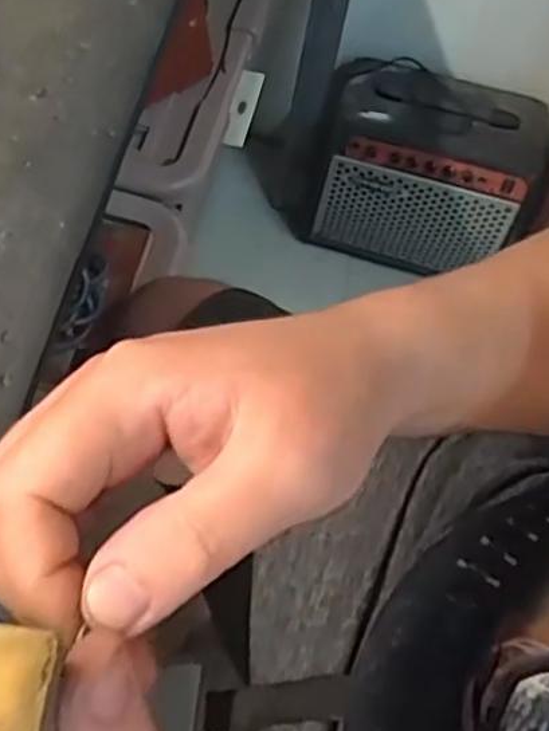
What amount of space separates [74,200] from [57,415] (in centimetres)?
22.4

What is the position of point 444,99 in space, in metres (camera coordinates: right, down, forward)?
(0.250, -0.392, 1.135)

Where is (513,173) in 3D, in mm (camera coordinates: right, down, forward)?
(335, -277, 1125)

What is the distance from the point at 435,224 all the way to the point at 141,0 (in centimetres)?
80.5

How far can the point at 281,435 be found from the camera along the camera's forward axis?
0.23m

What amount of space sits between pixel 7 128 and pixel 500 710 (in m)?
0.36

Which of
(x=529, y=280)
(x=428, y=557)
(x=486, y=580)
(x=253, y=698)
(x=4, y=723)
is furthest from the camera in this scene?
(x=253, y=698)

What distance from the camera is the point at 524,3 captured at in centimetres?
105.2

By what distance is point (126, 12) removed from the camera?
0.47 metres

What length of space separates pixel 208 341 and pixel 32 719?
0.11 metres

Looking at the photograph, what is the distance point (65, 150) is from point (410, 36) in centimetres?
84.5

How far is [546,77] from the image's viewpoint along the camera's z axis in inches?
45.82

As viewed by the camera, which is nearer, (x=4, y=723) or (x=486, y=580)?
(x=4, y=723)

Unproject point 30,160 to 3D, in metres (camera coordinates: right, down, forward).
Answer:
(-0.138, -0.116, 0.419)

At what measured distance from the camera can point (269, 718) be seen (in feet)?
1.72

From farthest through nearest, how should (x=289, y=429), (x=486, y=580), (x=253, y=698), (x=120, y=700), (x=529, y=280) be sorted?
1. (x=253, y=698)
2. (x=486, y=580)
3. (x=529, y=280)
4. (x=289, y=429)
5. (x=120, y=700)

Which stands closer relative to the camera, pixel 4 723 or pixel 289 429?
pixel 4 723

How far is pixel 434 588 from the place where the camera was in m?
0.43

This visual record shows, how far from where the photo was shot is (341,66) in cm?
116.9

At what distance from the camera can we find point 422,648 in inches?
16.01

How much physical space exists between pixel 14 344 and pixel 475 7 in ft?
3.10

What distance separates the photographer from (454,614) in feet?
1.32
